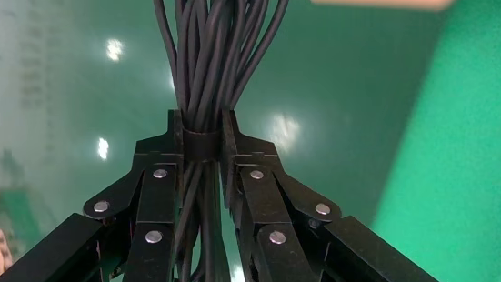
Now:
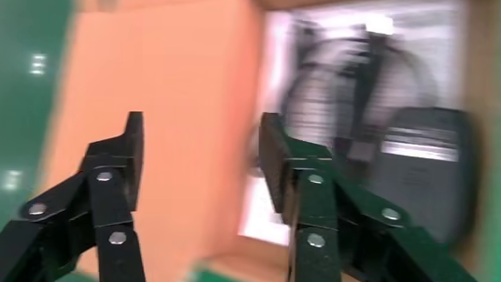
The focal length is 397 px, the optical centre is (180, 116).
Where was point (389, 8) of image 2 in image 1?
out of view
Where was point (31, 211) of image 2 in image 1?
on the gripper
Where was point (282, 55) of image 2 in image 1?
out of view
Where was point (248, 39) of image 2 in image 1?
out of view
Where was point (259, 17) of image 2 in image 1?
out of view
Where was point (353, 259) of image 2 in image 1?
on the gripper
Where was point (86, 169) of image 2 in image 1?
on the gripper
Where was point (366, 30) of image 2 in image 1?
out of view
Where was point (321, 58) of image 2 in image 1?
out of view
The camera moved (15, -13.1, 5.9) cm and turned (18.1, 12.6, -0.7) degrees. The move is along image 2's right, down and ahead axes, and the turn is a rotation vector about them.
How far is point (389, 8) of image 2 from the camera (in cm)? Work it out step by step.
Match in image 1: out of view, so can't triangulate
Estimated depth ≈ 28.2 cm
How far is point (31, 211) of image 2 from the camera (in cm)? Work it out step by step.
Match in image 1: it moves with the camera, so can't triangulate
Estimated depth ≈ 10.5 cm
